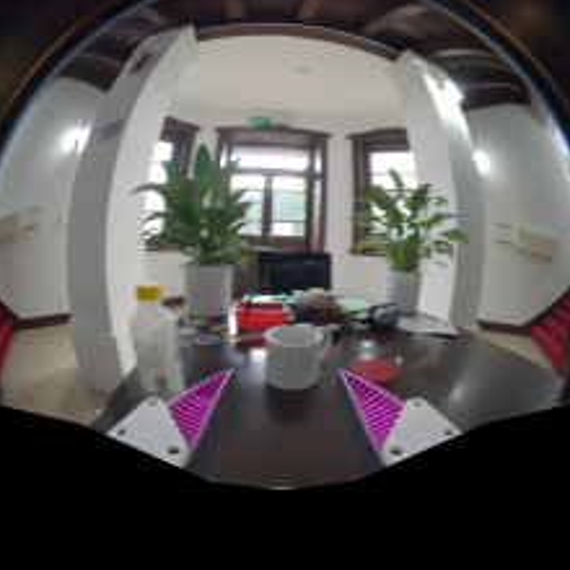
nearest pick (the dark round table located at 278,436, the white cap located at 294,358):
The dark round table.
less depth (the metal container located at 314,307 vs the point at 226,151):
The metal container located at 314,307.
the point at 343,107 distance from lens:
9ft.
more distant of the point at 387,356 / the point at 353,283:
The point at 353,283.
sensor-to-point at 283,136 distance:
10ft.
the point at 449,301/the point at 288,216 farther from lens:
The point at 288,216.
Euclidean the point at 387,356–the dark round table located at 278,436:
1ft.
